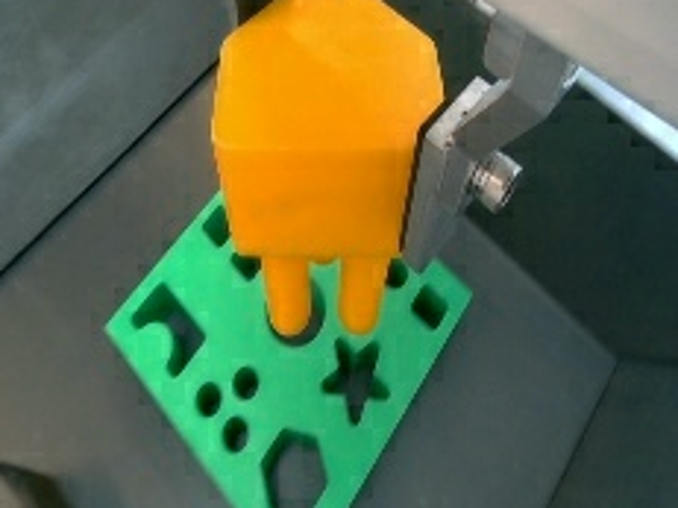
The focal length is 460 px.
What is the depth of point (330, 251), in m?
0.147
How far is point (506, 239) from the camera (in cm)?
45.9
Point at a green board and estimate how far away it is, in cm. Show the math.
Location: (292, 433)
Edge pixels: (135, 290), (388, 439)
Size in pixels = √((388 − 135)² + (439 − 290)²) = 294 px
Actual size ≈ 23.9 cm
Depth = focal length × actual size ÷ size in pixels = 460 × 23.9 ÷ 294 = 37.4 cm
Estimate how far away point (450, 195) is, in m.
0.116
